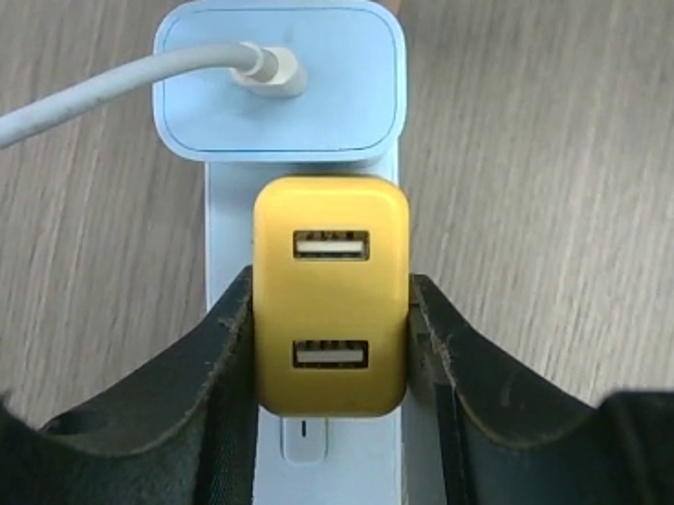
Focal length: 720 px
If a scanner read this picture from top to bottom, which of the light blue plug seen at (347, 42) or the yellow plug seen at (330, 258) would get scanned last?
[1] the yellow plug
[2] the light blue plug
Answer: 1
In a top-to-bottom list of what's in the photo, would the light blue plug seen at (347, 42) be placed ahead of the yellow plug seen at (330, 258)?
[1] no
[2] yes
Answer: 2
